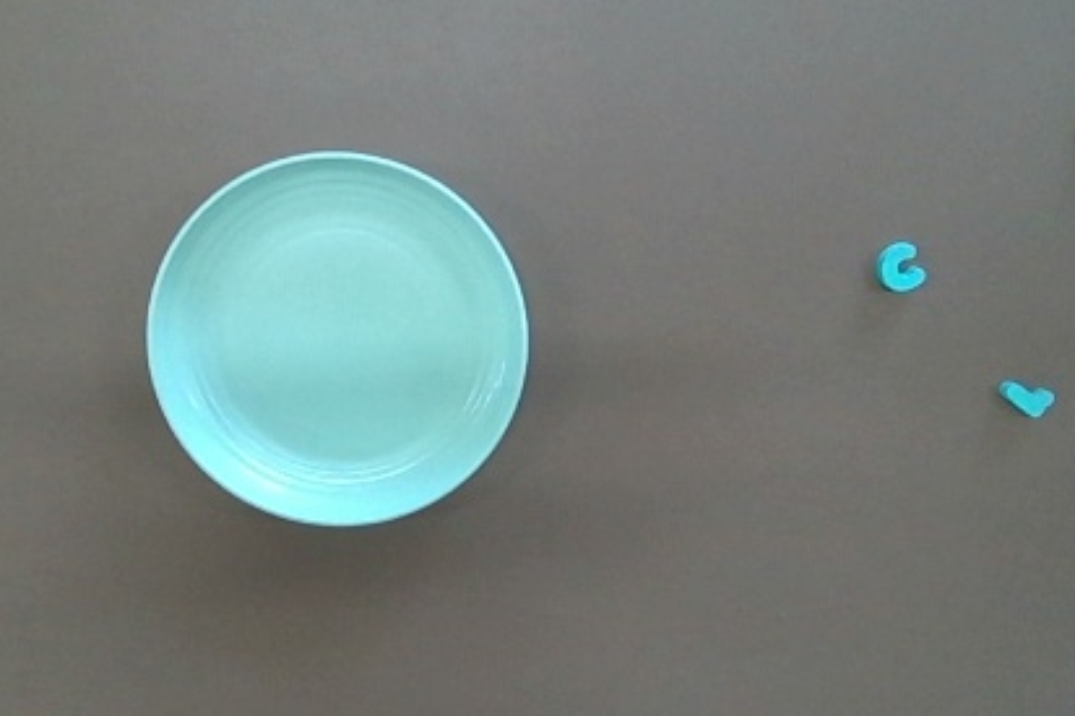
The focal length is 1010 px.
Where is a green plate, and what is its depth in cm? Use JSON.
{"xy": [337, 311], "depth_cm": 53.9}
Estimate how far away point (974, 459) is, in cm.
56.2
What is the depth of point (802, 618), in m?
0.581
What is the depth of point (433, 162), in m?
0.528
